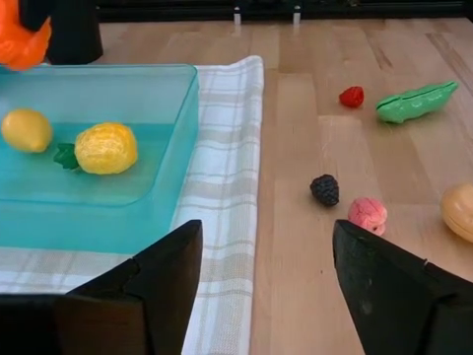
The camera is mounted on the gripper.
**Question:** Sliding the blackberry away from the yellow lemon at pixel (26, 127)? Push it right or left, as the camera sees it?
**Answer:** Right

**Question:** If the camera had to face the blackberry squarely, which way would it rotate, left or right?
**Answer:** Right

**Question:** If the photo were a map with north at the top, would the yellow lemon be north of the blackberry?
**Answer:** Yes

